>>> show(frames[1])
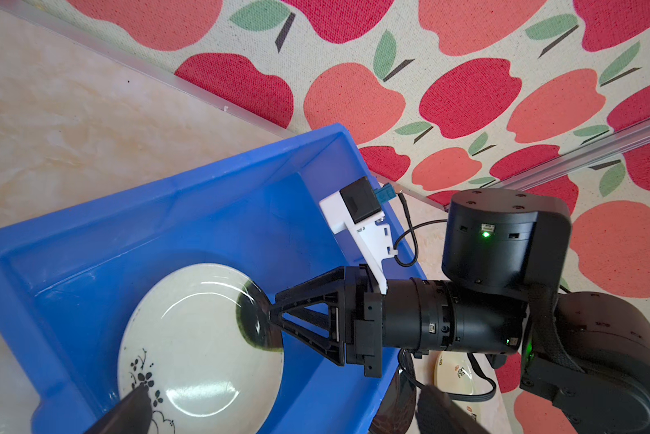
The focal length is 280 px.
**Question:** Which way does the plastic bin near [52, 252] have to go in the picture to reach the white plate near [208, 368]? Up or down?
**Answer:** down

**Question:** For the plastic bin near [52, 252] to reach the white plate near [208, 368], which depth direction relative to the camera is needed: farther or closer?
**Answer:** farther

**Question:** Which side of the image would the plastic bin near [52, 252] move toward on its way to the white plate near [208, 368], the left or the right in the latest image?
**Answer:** right

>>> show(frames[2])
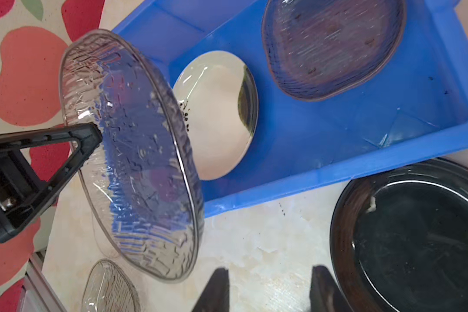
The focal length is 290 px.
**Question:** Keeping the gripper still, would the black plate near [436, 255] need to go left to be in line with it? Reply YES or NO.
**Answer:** YES

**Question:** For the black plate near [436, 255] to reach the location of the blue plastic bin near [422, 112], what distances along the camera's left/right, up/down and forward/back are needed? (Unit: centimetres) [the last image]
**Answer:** 0.3 to the left, 10.9 up, 1.7 forward

